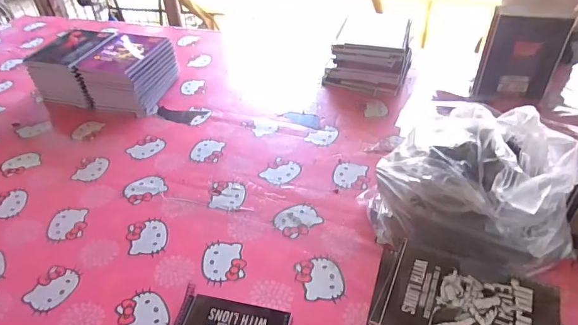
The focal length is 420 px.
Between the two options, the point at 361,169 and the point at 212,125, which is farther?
the point at 212,125

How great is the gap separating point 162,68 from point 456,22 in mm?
1240

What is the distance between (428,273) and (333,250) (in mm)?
180

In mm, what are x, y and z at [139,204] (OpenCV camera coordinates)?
(-294, 83, 811)

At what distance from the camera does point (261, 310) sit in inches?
23.51

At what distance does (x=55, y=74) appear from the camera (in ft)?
3.48

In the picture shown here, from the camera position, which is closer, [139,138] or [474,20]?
[139,138]

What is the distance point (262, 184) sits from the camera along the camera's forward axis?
2.753 feet

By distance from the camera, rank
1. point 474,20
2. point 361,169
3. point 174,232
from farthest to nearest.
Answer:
point 474,20 → point 361,169 → point 174,232

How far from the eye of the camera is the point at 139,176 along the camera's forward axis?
2.878 feet

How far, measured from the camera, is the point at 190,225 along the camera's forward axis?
2.509ft

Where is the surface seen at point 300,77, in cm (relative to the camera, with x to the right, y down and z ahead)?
(3.4, -24.3, 122.0)

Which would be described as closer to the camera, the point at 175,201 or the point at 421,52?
the point at 175,201

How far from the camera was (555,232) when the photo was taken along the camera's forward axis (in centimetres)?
63.3

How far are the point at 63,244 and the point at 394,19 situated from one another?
1538 millimetres

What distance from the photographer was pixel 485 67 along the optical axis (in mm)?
1020

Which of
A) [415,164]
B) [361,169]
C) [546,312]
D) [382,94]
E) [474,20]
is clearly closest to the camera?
[546,312]

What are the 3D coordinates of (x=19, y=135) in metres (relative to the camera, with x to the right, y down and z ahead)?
(-0.653, -0.064, 1.002)

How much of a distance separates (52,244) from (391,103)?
0.81 m

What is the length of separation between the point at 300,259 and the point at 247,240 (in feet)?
0.34

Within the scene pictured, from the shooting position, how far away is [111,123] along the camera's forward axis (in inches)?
41.05

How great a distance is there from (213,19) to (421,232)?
5.665ft

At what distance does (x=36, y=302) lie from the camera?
0.65 meters
